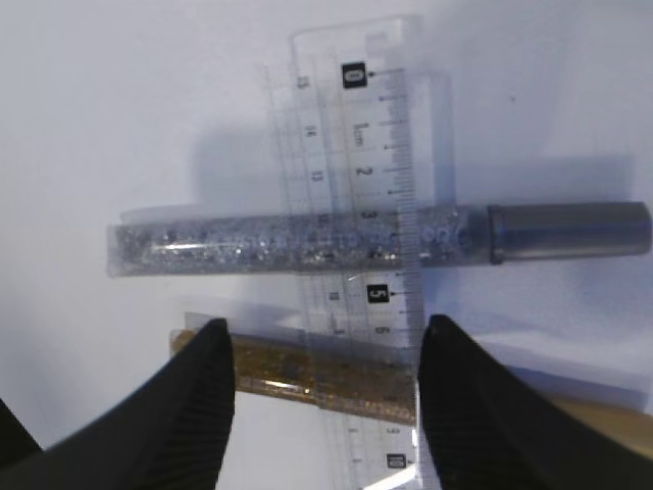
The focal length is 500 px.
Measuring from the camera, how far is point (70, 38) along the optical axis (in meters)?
0.13

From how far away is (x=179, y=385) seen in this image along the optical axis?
0.09 meters

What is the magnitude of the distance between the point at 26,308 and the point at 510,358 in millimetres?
149

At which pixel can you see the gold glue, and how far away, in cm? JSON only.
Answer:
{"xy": [316, 373], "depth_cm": 14.0}

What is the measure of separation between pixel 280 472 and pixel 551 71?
142 millimetres

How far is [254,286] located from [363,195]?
0.04 metres

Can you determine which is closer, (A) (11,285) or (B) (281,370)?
(B) (281,370)

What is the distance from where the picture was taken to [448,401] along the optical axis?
0.321ft

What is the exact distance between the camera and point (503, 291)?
129 mm

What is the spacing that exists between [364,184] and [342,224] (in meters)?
0.01

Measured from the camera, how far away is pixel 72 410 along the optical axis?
0.17 meters

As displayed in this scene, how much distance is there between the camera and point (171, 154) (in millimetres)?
134

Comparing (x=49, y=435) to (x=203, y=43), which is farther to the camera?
(x=49, y=435)

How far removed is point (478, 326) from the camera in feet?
0.44

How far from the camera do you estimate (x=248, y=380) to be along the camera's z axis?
0.466 feet

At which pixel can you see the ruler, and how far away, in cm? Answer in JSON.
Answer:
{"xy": [383, 255], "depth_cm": 12.3}

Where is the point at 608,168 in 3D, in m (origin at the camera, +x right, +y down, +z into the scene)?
(0.064, -0.013, 0.115)

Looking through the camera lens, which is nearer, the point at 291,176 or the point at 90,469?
the point at 90,469

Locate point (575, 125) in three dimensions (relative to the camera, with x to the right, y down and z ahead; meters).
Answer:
(0.055, -0.022, 0.113)
